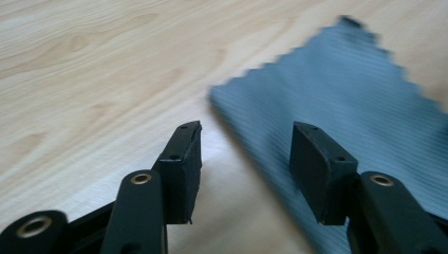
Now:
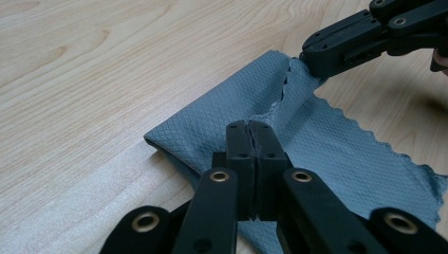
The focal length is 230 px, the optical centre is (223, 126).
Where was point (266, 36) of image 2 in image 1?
[421, 65]
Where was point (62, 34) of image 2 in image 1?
[178, 53]
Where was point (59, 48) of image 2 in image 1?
[175, 70]
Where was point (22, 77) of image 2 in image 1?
[139, 106]
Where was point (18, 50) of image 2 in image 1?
[136, 71]
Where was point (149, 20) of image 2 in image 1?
[269, 37]
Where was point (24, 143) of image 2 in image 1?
hidden
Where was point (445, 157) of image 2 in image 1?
out of view
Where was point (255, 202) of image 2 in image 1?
on the gripper
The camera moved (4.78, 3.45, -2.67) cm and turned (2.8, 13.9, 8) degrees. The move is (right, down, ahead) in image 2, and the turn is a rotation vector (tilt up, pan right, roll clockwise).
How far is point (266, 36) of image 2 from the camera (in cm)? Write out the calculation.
Same point in image 1: (421, 65)
Lens distortion: small
With the camera's turn undone = (421, 65) rotated by (-2.8, -13.9, -8) degrees = (330, 66)
Shift in x = 330 - 266 = 64 px
Pixels from centre = 330 - 223 = 107 px
Depth = (focal length * move right - pixels from centre * move ahead) / shift = (230 * 4.78 - 107 * (-2.67)) / 64 = (1099.4 - (-285.69)) / 64 = 1385.09 / 64 = 21.6 cm
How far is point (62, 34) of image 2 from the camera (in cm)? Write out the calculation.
Same point in image 1: (178, 53)
Lens distortion: small
With the camera's turn undone = (178, 53) rotated by (-2.8, -13.9, -8) degrees = (107, 71)
Shift in x = 107 - 62 = 45 px
Pixels from centre = 107 - 223 = -116 px
Depth = (focal length * move right - pixels from centre * move ahead) / shift = (230 * 4.78 - (-116) * (-2.67)) / 45 = (1099.4 - 309.72) / 45 = 789.68 / 45 = 17.5 cm
